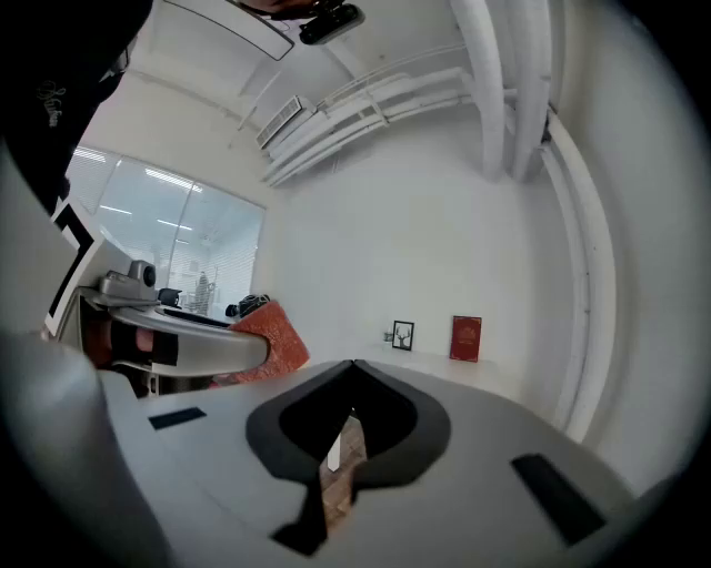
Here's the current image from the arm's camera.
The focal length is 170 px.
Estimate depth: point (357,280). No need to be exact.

1.4 meters.

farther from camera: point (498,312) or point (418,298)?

Point (418,298).

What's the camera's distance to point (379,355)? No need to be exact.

1.0 meters.

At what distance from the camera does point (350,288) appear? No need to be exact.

1.5 meters.

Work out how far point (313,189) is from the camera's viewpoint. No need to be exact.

2.1 meters.

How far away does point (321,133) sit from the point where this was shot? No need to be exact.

1.5 meters.

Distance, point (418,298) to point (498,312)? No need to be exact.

0.5 meters.

